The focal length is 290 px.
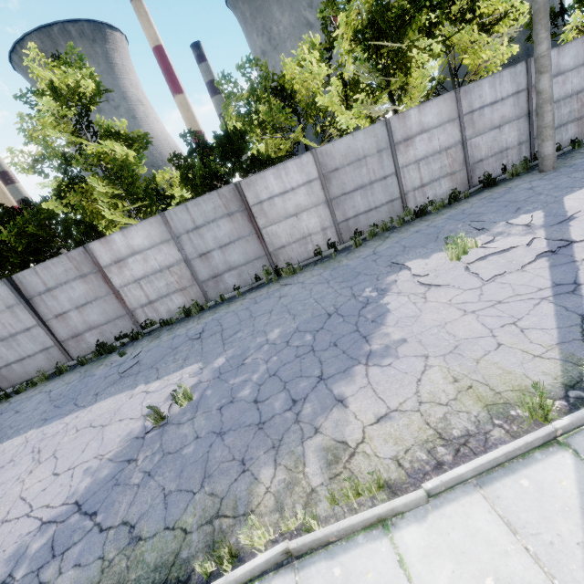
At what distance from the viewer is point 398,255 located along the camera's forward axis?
855 cm

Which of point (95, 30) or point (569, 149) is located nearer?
point (569, 149)

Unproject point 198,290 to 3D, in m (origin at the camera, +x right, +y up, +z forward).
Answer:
(-3.66, 0.05, 11.44)

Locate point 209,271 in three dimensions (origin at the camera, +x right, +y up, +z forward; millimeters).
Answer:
(-3182, 791, 11250)

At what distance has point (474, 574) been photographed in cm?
243

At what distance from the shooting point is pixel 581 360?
3721 millimetres

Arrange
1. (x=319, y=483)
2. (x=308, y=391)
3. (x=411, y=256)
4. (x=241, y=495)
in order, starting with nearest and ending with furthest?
(x=319, y=483) < (x=241, y=495) < (x=308, y=391) < (x=411, y=256)

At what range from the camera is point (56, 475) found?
562 centimetres

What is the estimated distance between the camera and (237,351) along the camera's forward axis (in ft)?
23.9

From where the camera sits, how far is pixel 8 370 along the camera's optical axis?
11148mm

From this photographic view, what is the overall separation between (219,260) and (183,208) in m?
2.21

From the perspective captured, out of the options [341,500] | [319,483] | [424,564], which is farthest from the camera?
[319,483]

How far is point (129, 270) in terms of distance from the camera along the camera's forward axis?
10.8m

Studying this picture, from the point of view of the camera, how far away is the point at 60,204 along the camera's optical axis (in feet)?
42.2

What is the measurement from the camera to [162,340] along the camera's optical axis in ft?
32.4

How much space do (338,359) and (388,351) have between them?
0.92m

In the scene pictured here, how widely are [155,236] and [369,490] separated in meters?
10.3

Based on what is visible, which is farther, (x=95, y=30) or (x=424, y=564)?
(x=95, y=30)

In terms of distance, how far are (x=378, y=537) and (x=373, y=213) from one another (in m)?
10.6

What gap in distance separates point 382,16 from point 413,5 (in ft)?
3.83

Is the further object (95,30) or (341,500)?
(95,30)

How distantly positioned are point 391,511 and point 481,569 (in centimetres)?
77

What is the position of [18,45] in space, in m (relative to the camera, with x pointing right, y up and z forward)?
(-53.61, 48.42, 57.28)
